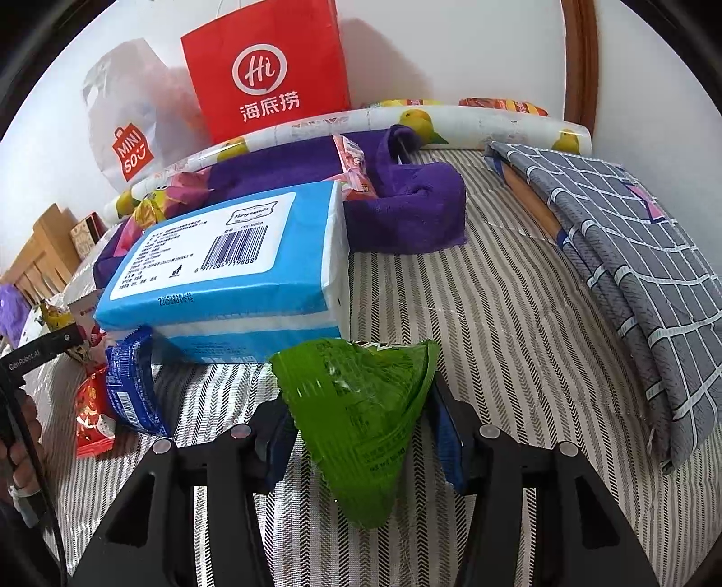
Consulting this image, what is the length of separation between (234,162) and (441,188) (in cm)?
29.8

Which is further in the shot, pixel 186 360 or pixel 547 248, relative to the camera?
pixel 547 248

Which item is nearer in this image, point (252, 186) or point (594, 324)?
point (594, 324)

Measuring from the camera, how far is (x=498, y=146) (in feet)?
0.783

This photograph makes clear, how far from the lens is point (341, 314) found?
4.67 inches

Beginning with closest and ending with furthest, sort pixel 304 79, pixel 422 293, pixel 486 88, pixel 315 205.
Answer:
pixel 315 205 < pixel 422 293 < pixel 304 79 < pixel 486 88

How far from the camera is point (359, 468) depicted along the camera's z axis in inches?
2.79

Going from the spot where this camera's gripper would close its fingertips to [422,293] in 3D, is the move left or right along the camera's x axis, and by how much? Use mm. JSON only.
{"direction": "right", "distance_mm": 32}

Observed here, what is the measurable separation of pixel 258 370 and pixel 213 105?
1.371ft

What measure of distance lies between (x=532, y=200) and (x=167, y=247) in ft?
0.916

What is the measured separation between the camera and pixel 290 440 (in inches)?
3.39

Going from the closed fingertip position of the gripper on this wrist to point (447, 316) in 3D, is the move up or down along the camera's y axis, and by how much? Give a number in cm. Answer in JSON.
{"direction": "up", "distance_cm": 3.1}

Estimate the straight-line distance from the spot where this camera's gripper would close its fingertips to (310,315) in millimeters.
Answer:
46

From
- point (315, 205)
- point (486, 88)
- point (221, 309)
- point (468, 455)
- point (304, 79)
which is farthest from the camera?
point (486, 88)

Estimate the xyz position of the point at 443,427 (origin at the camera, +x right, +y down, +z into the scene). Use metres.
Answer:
(0.024, 0.038, 0.080)

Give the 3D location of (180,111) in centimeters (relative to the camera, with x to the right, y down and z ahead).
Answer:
(-31.0, -32.5, 29.4)

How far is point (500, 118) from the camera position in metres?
0.283

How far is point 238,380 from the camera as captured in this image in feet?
0.440

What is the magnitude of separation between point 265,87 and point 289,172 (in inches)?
6.06

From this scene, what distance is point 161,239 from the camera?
0.441 ft

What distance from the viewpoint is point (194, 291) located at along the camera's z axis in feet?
0.330

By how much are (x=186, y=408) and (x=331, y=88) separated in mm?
405

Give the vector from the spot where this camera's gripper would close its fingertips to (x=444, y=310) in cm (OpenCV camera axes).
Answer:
(4.2, -3.5, 2.3)

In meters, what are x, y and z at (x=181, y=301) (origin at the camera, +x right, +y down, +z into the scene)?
(-0.082, -0.002, 0.103)

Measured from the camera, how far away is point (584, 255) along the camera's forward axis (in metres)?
0.148

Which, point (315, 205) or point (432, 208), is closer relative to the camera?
point (315, 205)

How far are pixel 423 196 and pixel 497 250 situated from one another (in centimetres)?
6.8
